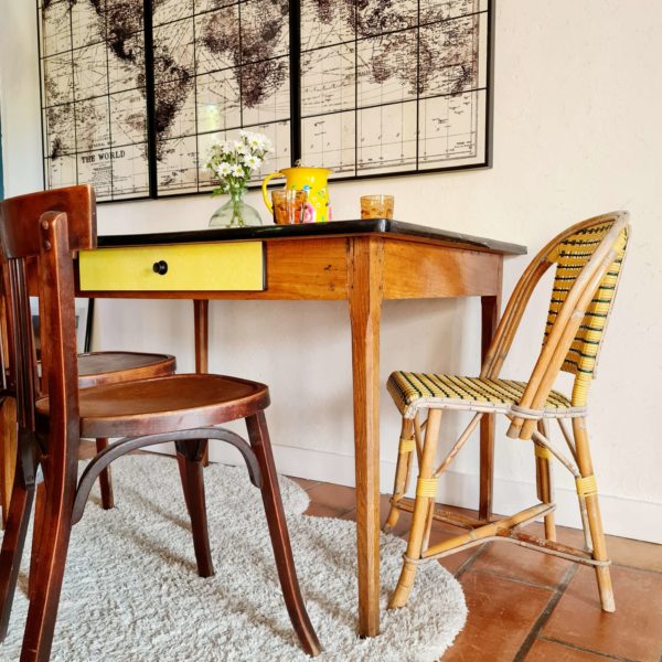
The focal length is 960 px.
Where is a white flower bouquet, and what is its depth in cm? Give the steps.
Location: (237, 161)
Endpoints: (212, 194), (262, 135)
Apparent span = √((262 − 212)² + (194 − 135)²) = 77 px
Real span ≈ 21.7 cm
Depth = focal length × real span ÷ apparent span = 960 × 21.7 ÷ 77 = 270.5 cm
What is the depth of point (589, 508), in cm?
215.2
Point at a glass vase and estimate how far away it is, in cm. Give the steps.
Location: (235, 212)
Endpoints: (210, 220), (256, 210)
Apparent span = √((256 − 210)² + (220 − 210)²) = 47 px
Real span ≈ 13.4 cm
Depth = focal length × real span ÷ apparent span = 960 × 13.4 ÷ 47 = 273.7 cm
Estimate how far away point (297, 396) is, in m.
3.139
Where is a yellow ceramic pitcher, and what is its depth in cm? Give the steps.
Location: (306, 184)
Endpoints: (273, 172), (330, 205)
Apparent span = √((330 − 273)² + (205 − 172)²) = 66 px
Real span ≈ 17.5 cm
Depth = focal length × real span ÷ apparent span = 960 × 17.5 ÷ 66 = 254.5 cm
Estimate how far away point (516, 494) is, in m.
2.732
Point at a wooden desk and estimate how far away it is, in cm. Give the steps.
Location: (365, 289)
Endpoints: (306, 226), (481, 514)
Apparent span = √((481 − 306)² + (514 − 226)²) = 337 px
Real span ≈ 71.0 cm
Depth = focal length × real span ÷ apparent span = 960 × 71.0 ÷ 337 = 202.3 cm
